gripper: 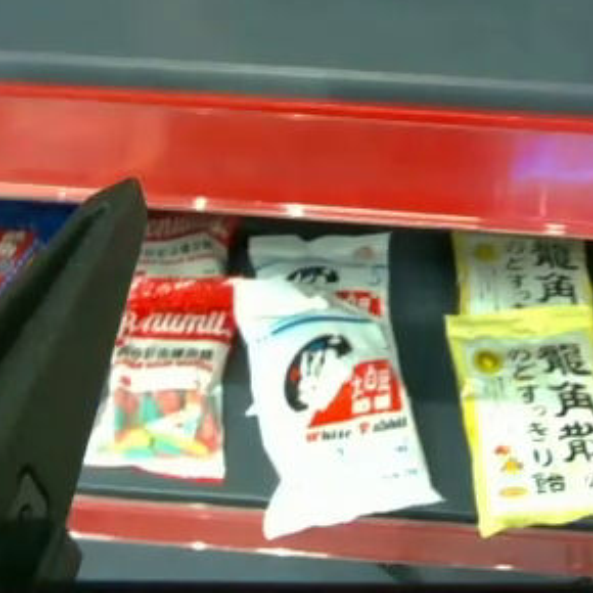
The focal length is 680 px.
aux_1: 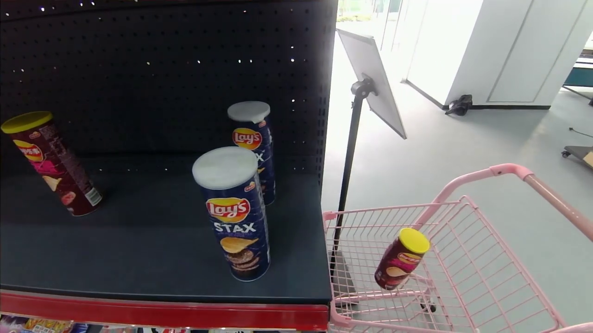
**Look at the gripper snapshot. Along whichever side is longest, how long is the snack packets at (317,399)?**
184 millimeters

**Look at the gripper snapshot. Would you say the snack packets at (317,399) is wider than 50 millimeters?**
Yes

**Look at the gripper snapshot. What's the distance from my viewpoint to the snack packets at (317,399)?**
545 millimeters

